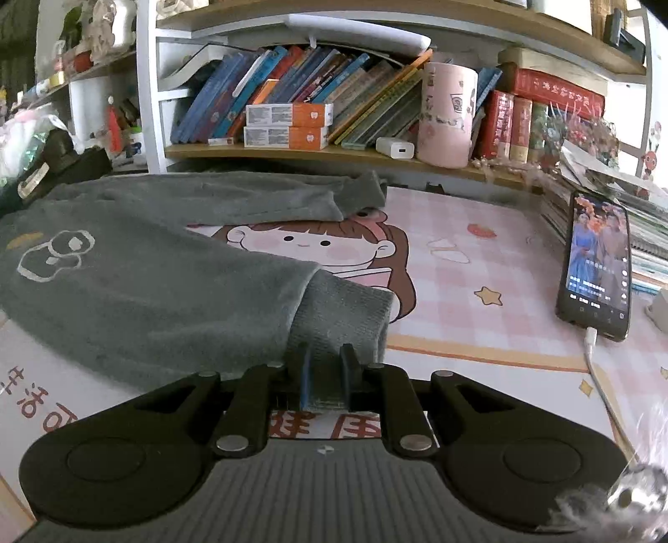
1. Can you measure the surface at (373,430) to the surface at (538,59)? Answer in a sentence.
The 3D distance between the surface at (373,430) and the surface at (538,59) comes to 58.0 centimeters.
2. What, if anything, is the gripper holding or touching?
The gripper's fingers appear to be at the cuff of a grey garment.
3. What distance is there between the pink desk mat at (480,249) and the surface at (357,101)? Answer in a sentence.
Measured point to point, the pink desk mat at (480,249) and the surface at (357,101) are 34.4 centimeters apart.
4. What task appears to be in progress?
A grey garment laid on the desk appears to be being handled, possibly for folding.
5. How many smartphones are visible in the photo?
One smartphone.
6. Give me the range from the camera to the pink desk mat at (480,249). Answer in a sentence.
In camera coordinates, the pink desk mat at (480,249) has a depth of 28.8 centimeters.
